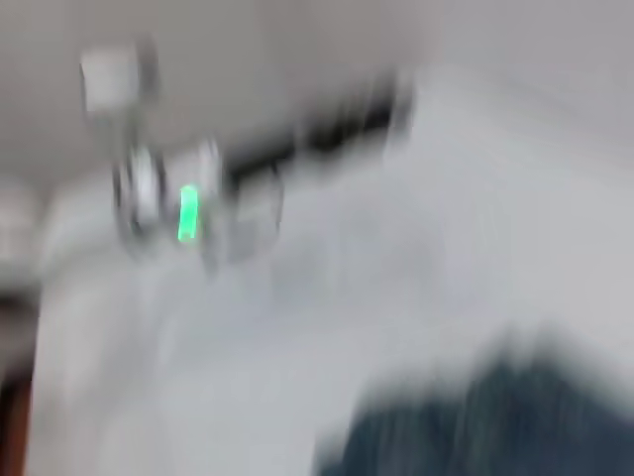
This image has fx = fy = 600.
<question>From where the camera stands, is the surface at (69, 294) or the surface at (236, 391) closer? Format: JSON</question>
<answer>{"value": "surface at (236, 391)"}</answer>
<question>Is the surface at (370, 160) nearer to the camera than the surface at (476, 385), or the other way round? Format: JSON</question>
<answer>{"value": "surface at (476, 385)"}</answer>
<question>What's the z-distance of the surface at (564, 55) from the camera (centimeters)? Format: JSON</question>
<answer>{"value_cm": 61.5}</answer>
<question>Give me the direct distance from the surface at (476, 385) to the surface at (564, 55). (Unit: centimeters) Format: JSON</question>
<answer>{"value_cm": 37.9}</answer>
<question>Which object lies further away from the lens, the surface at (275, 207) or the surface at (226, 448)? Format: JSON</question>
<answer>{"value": "surface at (275, 207)"}</answer>
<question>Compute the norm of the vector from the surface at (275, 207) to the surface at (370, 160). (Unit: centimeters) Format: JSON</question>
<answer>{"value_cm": 12.6}</answer>
